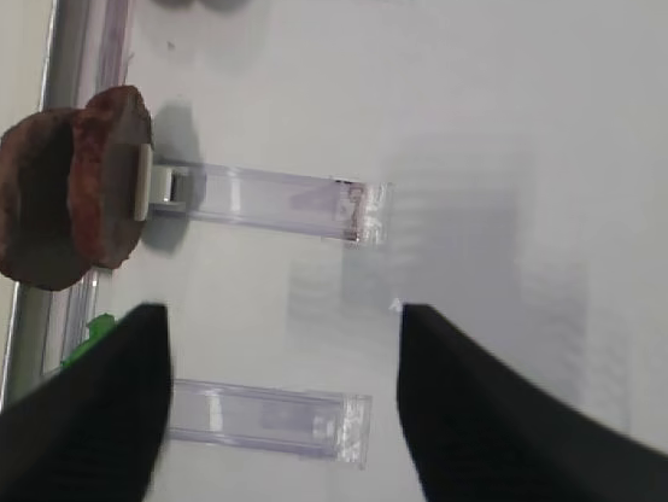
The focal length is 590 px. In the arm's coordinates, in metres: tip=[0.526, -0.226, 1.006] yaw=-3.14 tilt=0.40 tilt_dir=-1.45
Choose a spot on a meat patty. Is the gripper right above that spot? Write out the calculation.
Meat patty: at (25, 239)
Going straight down, the gripper lands at: (299, 272)
Gap right in the picture ≈ -0.123 m
Gap up in the picture ≈ 0.018 m
Picture right, in the arm's axes = (cos(yaw), sin(yaw)) = (cos(-3.14), sin(-3.14)) = (-1.000, -0.002)
Picture up, in the arm's axes = (-sin(yaw), cos(yaw)) = (0.002, -1.000)
Move = gap right × picture right + gap up × picture up = -0.123 × (-1.000, -0.002) + 0.018 × (0.002, -1.000) = (0.123, -0.018) m
Goal = tip + move = (0.526, -0.226) + (0.123, -0.018) = (0.649, -0.244) m
Distance to move = √(0.123² + (-0.018)²) = 0.124 m
Lined up (within 0.02 m)? 0.124 ≥ 0.02, so no
